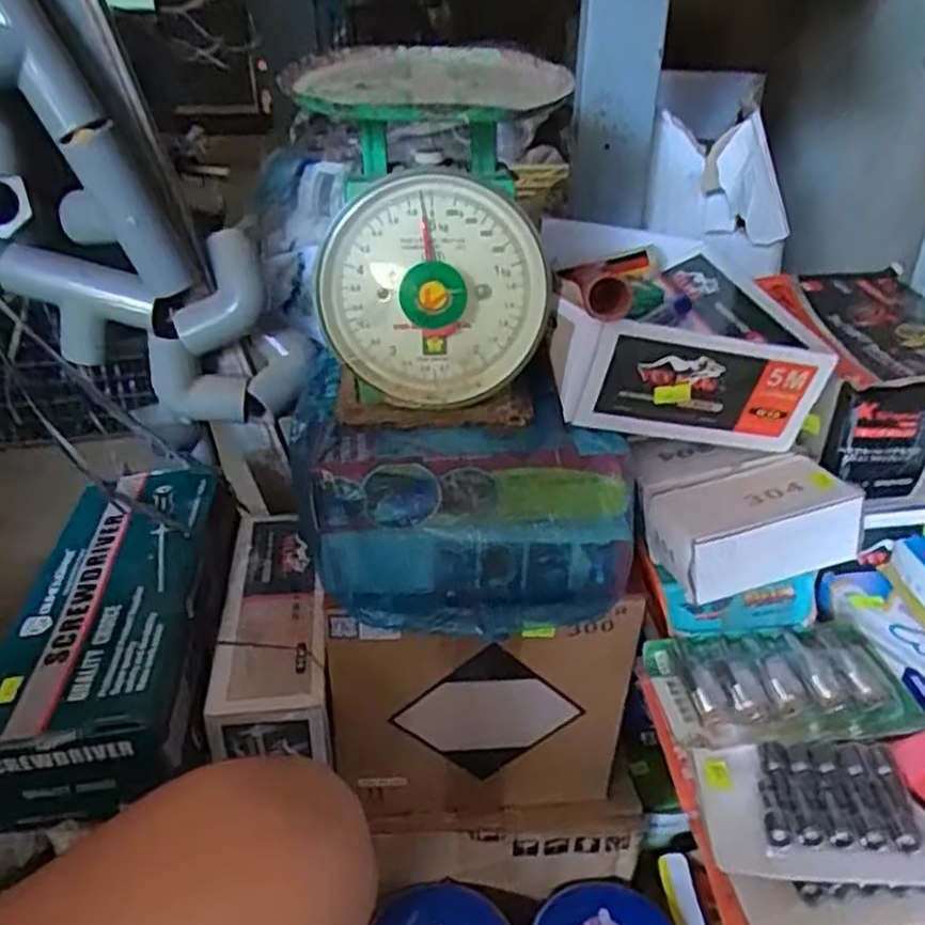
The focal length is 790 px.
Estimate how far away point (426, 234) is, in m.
0.441
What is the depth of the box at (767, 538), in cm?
49.3
